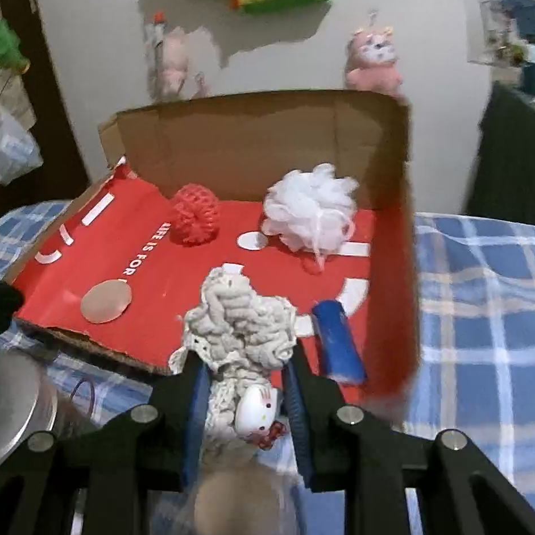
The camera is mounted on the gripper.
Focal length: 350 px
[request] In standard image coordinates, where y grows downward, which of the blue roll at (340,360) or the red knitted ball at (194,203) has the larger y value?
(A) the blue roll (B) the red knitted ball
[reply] A
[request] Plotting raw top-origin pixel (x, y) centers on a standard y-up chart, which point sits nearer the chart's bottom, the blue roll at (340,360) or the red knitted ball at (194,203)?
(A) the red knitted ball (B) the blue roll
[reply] A
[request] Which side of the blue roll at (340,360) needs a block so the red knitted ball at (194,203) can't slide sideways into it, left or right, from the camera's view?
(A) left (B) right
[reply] A
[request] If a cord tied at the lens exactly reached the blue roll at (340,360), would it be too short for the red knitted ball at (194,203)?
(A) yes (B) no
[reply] A
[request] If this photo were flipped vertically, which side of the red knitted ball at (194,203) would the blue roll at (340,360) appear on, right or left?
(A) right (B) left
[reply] A
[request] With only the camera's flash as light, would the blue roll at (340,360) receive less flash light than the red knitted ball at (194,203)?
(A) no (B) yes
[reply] A
